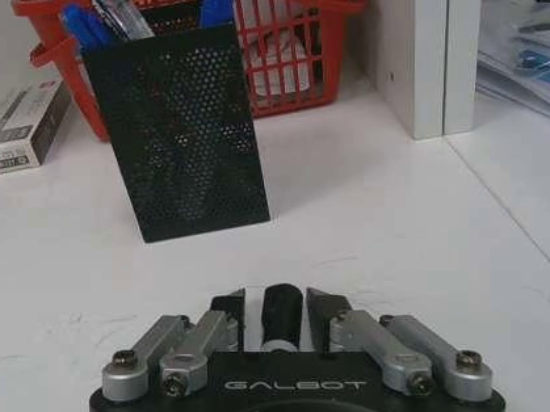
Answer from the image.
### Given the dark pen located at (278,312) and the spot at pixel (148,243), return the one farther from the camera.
The spot at pixel (148,243).

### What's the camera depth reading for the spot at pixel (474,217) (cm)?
Approx. 25.4 cm.

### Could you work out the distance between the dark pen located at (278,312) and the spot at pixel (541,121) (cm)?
Approx. 22.2 cm.

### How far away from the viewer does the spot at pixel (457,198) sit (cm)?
Approx. 26.8 cm.

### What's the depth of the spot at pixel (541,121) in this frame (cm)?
Approx. 32.0 cm.

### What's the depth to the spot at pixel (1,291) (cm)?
Approx. 25.3 cm.

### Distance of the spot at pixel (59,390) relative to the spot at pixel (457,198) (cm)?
Approx. 20.5 cm.

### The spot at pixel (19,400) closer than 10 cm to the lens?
No.

